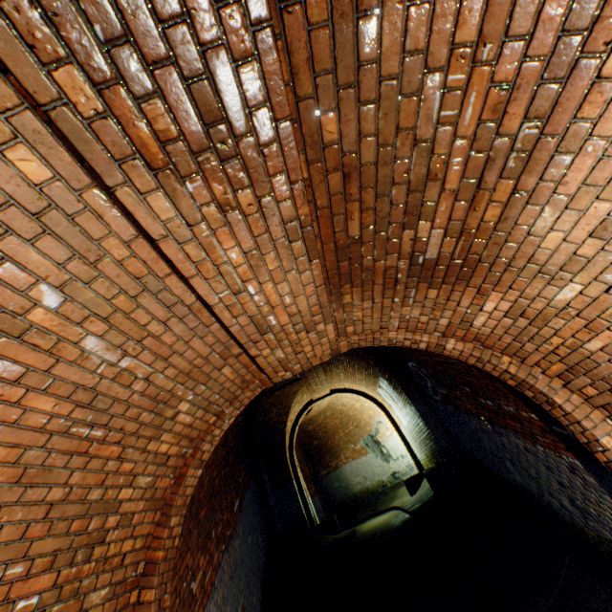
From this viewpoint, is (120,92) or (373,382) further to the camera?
(373,382)

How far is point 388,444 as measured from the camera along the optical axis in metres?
13.8

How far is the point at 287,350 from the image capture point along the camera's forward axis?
9.71 ft

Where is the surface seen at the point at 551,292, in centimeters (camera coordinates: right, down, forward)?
(174, -10, 217)

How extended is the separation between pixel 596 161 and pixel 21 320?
2.77 m

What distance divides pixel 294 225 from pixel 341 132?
1.74 ft

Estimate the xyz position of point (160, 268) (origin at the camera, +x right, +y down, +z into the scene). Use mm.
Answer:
(-834, -216, 1749)

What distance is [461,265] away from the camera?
2.29 m

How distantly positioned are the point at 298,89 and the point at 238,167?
1.37 ft

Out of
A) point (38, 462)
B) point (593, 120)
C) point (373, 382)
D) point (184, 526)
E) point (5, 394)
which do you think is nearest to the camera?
point (593, 120)

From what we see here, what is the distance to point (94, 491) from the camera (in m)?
2.12

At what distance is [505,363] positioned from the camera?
3.03 metres

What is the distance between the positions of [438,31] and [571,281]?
1.75m

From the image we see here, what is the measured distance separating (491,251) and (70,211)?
7.92ft

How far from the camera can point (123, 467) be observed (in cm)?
232

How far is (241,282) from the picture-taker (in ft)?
6.46

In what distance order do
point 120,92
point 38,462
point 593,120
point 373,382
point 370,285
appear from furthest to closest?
point 373,382, point 370,285, point 38,462, point 593,120, point 120,92

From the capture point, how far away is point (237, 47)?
3.46ft

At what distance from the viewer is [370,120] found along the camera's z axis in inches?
57.8

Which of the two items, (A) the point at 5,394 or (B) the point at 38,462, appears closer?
(A) the point at 5,394

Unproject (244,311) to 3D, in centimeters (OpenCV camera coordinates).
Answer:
(-45, 4, 221)

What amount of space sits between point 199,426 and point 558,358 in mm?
3349

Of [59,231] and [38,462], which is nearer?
[59,231]
